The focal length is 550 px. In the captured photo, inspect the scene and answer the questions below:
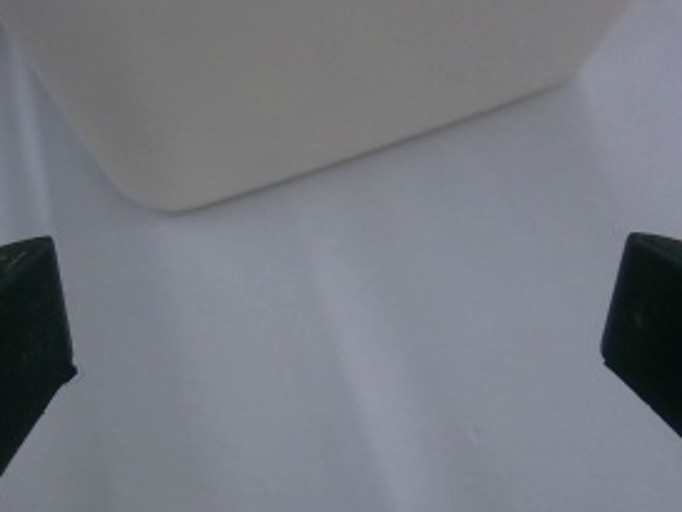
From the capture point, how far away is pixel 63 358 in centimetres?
8.3

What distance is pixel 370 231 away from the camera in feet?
0.82

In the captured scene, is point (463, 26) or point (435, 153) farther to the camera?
point (435, 153)

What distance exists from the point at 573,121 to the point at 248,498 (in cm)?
23.4

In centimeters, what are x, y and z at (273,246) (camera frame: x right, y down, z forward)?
(-3.1, -0.4, 24.5)

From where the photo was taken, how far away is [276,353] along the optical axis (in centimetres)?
22.6

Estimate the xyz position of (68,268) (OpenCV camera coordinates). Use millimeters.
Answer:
(-122, 6, 234)

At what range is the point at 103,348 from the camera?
22.1 cm

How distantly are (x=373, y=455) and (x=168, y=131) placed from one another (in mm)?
144

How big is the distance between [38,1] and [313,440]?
172 millimetres

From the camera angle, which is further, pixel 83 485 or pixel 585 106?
pixel 585 106

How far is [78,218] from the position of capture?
0.802ft

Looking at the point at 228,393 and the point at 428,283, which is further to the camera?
the point at 428,283

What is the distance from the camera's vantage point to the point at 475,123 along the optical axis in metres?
0.28

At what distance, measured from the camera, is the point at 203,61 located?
164mm

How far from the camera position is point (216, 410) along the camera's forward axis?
8.44 inches

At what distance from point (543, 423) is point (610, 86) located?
0.18 m
